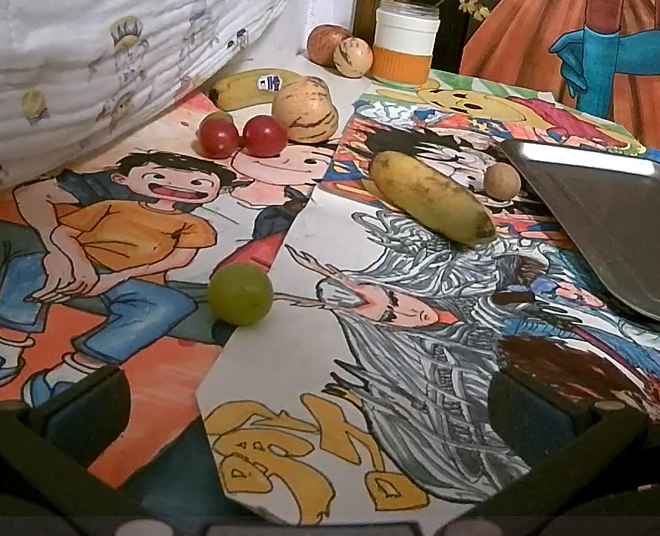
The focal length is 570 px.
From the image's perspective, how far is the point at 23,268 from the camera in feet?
0.723

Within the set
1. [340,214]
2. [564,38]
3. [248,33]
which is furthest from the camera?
[564,38]

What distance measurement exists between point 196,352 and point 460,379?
99 mm

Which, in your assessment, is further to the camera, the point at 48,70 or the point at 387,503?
the point at 48,70

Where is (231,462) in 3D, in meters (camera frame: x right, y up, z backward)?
(-0.028, -0.057, -0.156)

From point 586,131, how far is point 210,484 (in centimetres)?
68.0

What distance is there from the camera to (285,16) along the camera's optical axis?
0.669m

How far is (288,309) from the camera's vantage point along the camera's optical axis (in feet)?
0.775

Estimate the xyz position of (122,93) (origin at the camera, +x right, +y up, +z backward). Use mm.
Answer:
(-120, 101, -301)

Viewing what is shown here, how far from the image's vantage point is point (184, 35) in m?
0.362

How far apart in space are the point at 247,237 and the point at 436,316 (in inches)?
4.09

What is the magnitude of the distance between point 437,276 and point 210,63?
274 mm

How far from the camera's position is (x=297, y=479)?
0.504ft

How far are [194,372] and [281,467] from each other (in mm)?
53

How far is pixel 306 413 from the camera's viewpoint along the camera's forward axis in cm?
17.8

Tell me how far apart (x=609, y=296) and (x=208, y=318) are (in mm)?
218

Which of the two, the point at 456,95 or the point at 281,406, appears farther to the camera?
the point at 456,95

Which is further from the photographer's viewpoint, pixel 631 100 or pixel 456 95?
pixel 631 100

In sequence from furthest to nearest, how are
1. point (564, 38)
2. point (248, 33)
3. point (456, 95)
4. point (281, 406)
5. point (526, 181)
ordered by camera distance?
point (564, 38)
point (456, 95)
point (248, 33)
point (526, 181)
point (281, 406)

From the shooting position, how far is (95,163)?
1.054 feet

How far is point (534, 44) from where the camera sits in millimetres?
922

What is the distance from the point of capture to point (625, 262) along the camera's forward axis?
0.338 m

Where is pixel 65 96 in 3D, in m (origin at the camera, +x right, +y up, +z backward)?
(-0.131, 0.084, -0.248)
